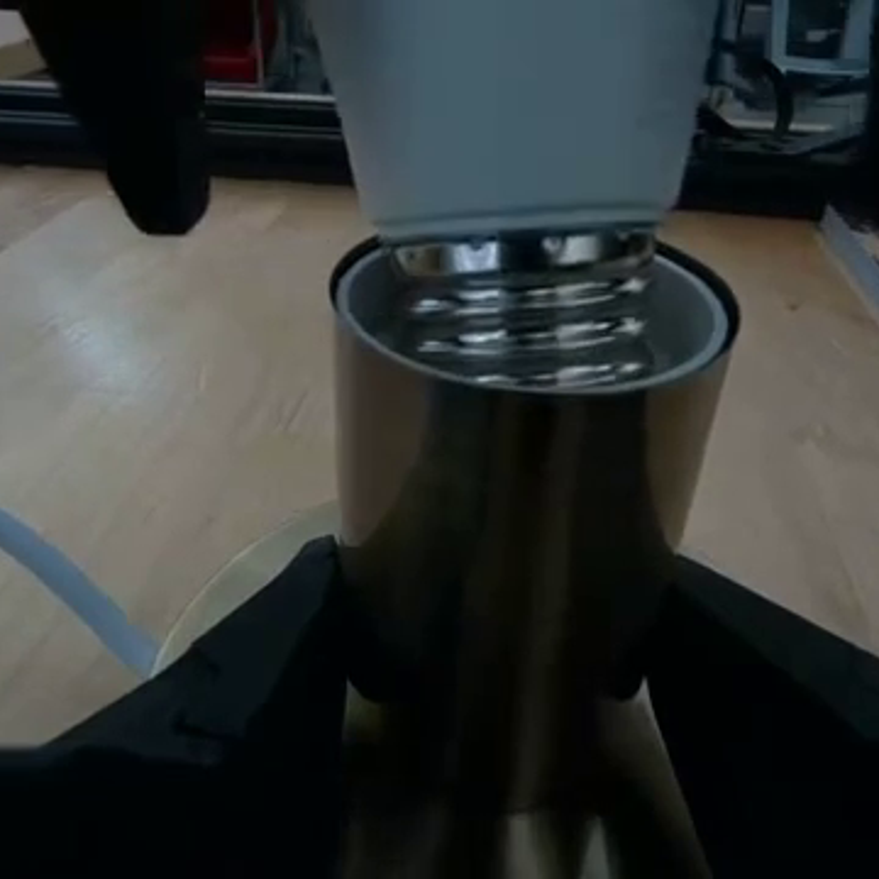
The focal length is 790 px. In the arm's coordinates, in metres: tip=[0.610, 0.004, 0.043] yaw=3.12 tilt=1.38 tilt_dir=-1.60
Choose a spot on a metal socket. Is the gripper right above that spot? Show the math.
Metal socket: pixel (523, 489)
Going straight down, the gripper lands at: (482, 733)
Offset right in the picture ≈ -0.002 m
Offset up in the picture ≈ -0.026 m, after correcting for the viewing angle (in raw pixels, the point is above the landing spot)
Picture right, in the arm's axes = (cos(yaw), sin(yaw)) = (cos(3.12), sin(3.12)) = (-1.000, 0.022)
Picture up, in the arm's axes = (-sin(yaw), cos(yaw)) = (-0.022, -1.000)
Move = offset right × picture right + offset up × picture up = -0.002 × (-1.000, 0.022) + (-0.026) × (-0.022, -1.000) = (0.003, 0.026) m
Goal = tip + move = (0.610, 0.004) + (0.003, 0.026) = (0.613, 0.030) m
Distance to move = √(0.003² + 0.026²) = 0.026 m
Lined up (within 0.02 m)? 0.026 ≥ 0.02, so no
